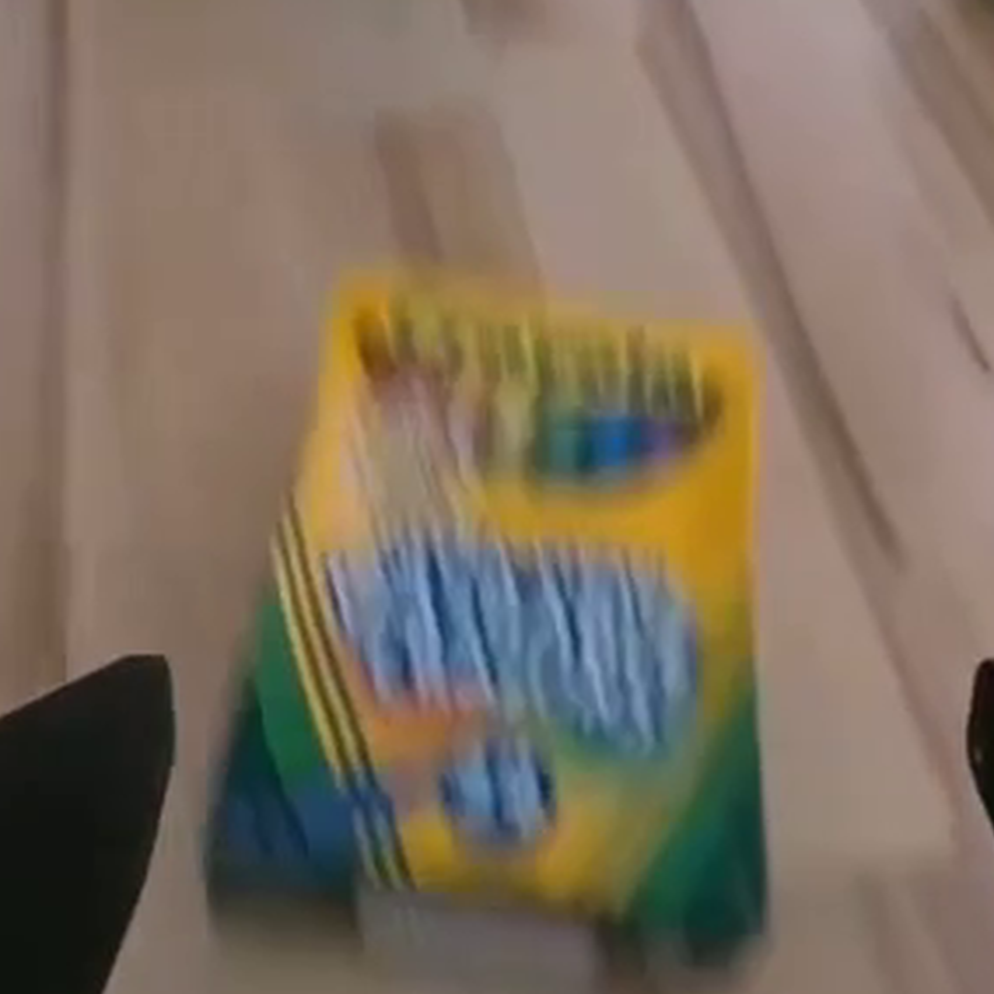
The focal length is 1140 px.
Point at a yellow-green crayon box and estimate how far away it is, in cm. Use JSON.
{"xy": [491, 775], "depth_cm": 14.9}
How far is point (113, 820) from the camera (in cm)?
9.2
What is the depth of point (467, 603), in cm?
16.2
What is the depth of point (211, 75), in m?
0.253
